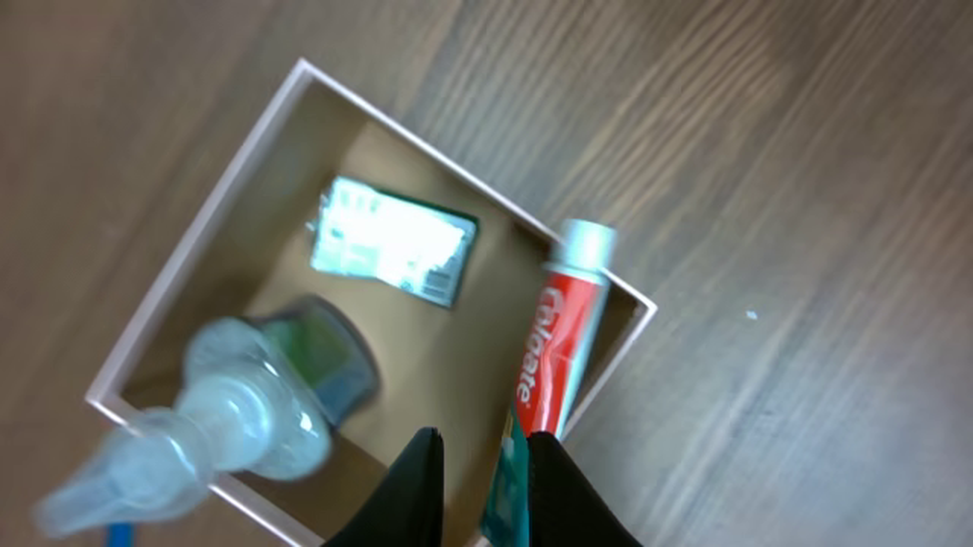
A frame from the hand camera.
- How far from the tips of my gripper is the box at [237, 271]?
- Roughly 22.9 centimetres
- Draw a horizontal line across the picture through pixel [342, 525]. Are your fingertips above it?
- Yes
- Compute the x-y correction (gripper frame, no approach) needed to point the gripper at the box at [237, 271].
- Left 13.9 centimetres; down 4.6 centimetres
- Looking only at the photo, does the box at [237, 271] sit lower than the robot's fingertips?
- No
